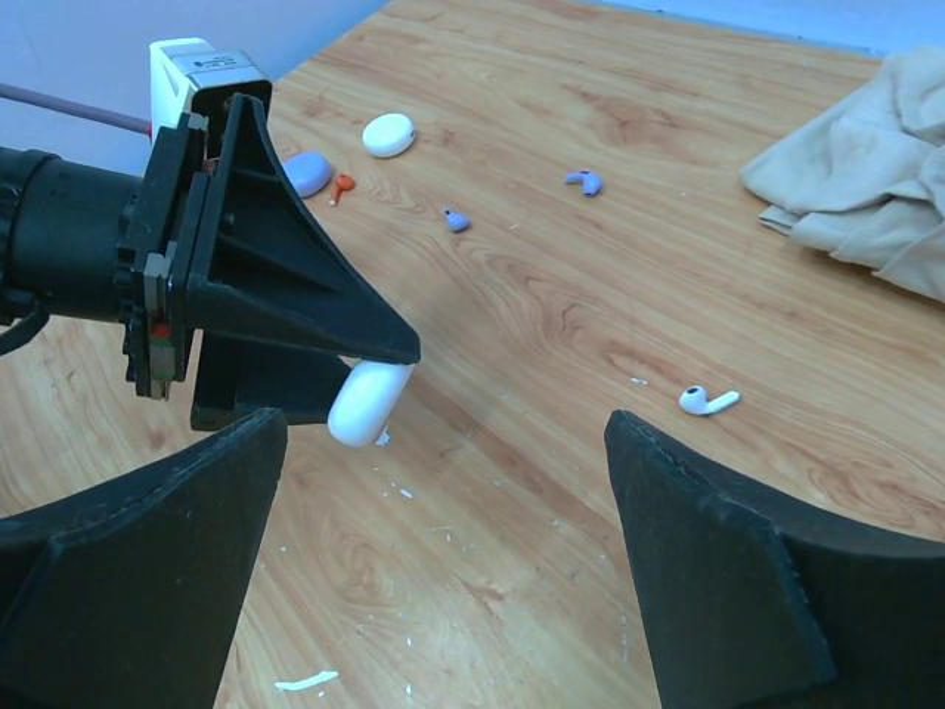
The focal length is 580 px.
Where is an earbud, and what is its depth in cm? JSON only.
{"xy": [694, 402], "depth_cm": 31.5}
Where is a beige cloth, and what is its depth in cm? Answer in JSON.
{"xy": [851, 183], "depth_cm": 33.8}
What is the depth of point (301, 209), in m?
0.212
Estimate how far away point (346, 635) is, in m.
0.297
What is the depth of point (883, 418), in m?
0.294
